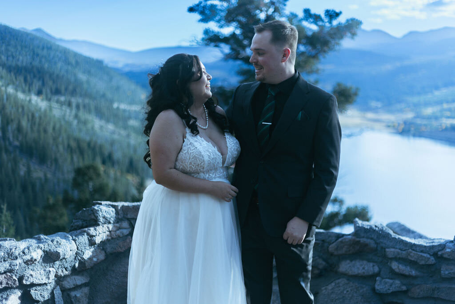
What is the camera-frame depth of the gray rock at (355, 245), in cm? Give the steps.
Edge pixels: (328, 248), (375, 243)
Actual span across the view ≈ 33.4 cm
Span in the image = sqrt((375 - 328)^2 + (248 - 243)^2) = 47 px
Focal length ≈ 370 px
Distance = focal length * actual span / span in the image = 370 * 33.4 / 47 = 262.9 cm
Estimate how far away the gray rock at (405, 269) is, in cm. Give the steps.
Edge pixels: (388, 262), (421, 275)
Actual span across the view ≈ 22.5 cm
Span in the image = sqrt((421 - 388)^2 + (275 - 262)^2) = 35 px
Distance = focal length * actual span / span in the image = 370 * 22.5 / 35 = 237.9 cm
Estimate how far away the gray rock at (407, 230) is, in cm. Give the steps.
Edge pixels: (385, 225), (430, 239)
Actual span across the view ≈ 41.8 cm
Span in the image = sqrt((430 - 385)^2 + (239 - 225)^2) = 47 px
Distance = focal length * actual span / span in the image = 370 * 41.8 / 47 = 329.1 cm
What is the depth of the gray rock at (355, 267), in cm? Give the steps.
Edge pixels: (337, 266), (378, 269)
Actual span across the view ≈ 28.7 cm
Span in the image = sqrt((378 - 337)^2 + (269 - 266)^2) = 41 px
Distance = focal length * actual span / span in the image = 370 * 28.7 / 41 = 259.0 cm
